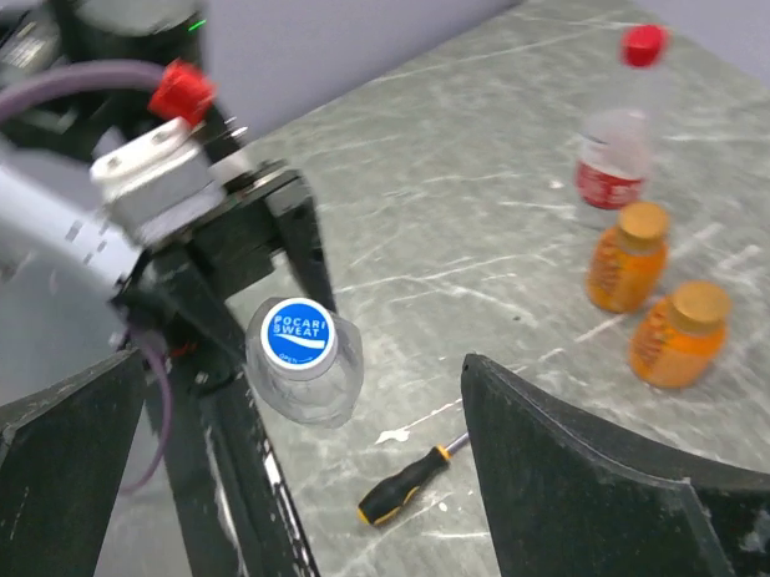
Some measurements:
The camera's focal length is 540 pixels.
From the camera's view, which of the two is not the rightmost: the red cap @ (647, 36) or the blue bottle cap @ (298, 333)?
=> the blue bottle cap
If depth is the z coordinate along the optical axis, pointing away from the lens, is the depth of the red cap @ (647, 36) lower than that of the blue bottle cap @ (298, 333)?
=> no
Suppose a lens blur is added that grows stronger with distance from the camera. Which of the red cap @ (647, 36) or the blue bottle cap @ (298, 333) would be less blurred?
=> the blue bottle cap
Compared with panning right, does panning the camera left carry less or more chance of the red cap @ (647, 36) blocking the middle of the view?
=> less
